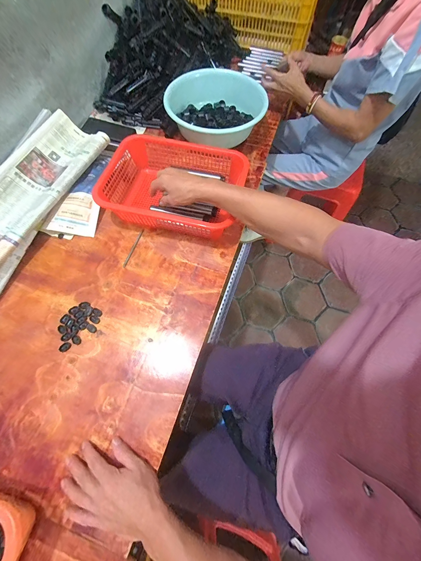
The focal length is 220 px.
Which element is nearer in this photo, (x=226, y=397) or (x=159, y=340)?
(x=159, y=340)

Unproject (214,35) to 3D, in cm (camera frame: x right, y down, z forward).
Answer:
(1.6, -88.2, 80.7)

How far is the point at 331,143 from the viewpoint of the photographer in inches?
29.60

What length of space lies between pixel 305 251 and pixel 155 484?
455 mm

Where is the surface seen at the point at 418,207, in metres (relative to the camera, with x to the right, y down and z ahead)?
(1.288, -0.453, 1.387)

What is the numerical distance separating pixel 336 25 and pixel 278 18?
1.625m

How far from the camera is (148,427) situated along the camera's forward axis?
411 mm

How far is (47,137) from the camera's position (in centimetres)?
58.9

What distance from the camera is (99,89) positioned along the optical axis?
2.442ft

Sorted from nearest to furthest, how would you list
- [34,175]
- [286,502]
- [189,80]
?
[286,502], [34,175], [189,80]

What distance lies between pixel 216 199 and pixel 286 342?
2.852ft

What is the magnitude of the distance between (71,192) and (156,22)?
0.657 meters

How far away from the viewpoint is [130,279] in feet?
1.724

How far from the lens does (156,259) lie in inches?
21.56

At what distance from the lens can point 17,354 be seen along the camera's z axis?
1.488ft

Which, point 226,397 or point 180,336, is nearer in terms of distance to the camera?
point 180,336

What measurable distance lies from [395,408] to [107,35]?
1.150 metres

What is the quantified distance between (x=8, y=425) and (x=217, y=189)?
0.582 m

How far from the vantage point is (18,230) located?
19.84 inches

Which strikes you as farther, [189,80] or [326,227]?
[189,80]

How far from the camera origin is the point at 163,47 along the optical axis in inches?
28.54

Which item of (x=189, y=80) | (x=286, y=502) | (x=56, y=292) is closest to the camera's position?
(x=286, y=502)

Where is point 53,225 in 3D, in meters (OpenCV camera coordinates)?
(-0.386, -0.136, 0.550)
